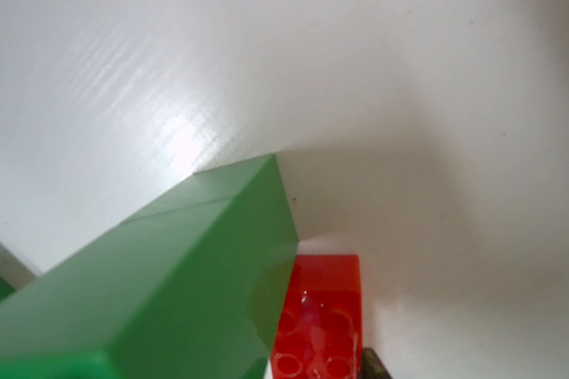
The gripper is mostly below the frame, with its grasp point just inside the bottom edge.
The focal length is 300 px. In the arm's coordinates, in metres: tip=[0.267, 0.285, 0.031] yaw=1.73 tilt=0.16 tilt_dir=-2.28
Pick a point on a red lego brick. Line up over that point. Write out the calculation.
Red lego brick: pixel (313, 312)
Spot straight below the gripper: (295, 315)
Error right in the picture ≈ 0.007 m
Error up in the picture ≈ 0.016 m
Picture right, in the arm's axes = (cos(yaw), sin(yaw)) = (cos(1.73), sin(1.73)) = (-0.159, 0.987)
Picture up, in the arm's axes = (-sin(yaw), cos(yaw)) = (-0.987, -0.159)
Move = error right * picture right + error up * picture up = 0.007 * (-0.159, 0.987) + 0.016 * (-0.987, -0.159) = (-0.017, 0.004) m
New position = tip + move = (0.267, 0.285) + (-0.017, 0.004) = (0.250, 0.289) m
Length of the move = sqrt((-0.017)^2 + 0.004^2) = 0.017 m
Lined up to begin with (within 0.02 m)? 0.017 < 0.02, so yes
